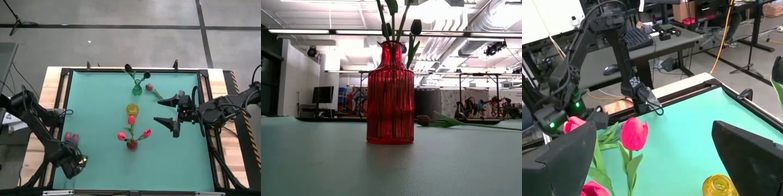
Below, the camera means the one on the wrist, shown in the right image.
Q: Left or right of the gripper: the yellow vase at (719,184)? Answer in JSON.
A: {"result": "right"}
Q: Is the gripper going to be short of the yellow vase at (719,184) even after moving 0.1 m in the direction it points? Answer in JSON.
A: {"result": true}
